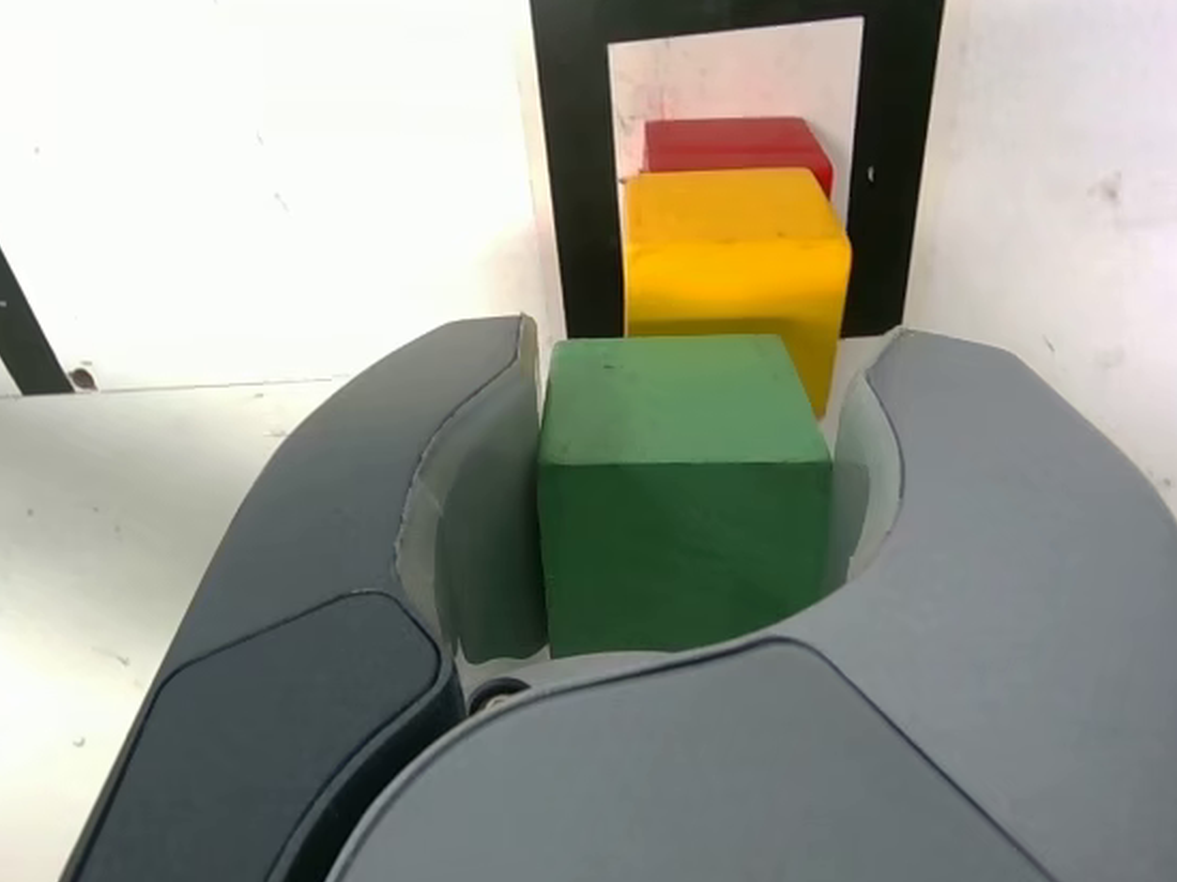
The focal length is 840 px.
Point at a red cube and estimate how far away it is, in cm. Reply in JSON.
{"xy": [730, 144], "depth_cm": 19.9}
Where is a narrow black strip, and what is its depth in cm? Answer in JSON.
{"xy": [31, 350], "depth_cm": 27.3}
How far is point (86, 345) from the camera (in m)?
0.27
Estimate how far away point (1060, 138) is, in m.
0.21
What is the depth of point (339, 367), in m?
0.27
